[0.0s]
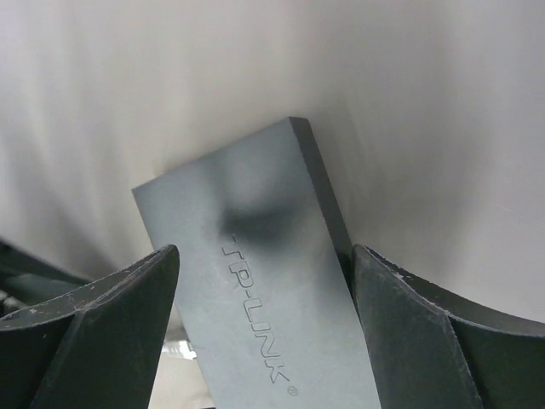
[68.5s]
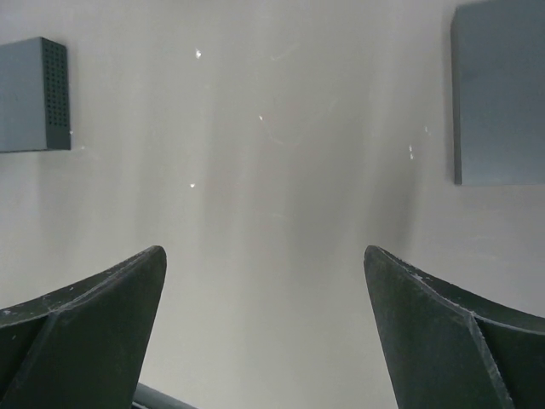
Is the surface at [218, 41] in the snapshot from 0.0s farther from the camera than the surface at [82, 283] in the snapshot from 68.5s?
Yes.

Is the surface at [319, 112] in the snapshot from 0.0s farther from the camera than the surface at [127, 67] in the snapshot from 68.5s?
No.

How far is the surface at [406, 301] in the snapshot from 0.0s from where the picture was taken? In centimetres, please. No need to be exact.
9

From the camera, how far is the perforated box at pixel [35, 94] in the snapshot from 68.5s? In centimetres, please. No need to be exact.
30

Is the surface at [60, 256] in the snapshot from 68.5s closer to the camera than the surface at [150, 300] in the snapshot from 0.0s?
No.

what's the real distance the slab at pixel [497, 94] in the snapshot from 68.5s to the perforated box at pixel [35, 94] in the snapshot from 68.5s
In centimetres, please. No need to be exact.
36

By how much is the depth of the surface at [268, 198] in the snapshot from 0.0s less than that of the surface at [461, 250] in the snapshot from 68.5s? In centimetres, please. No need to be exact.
6

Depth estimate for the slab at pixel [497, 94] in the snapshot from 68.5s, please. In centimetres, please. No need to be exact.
18

